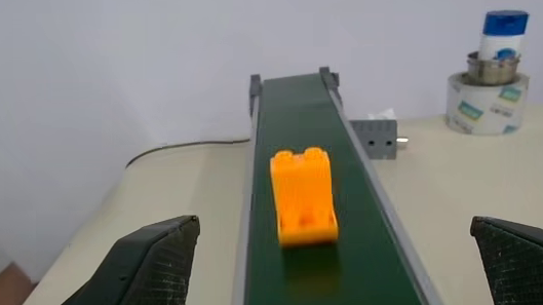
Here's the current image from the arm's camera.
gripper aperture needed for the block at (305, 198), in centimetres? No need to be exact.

That'd be about 3 cm.

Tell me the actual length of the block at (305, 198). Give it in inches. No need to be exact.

2 in end to end.

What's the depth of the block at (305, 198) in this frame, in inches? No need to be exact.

8 in or so.

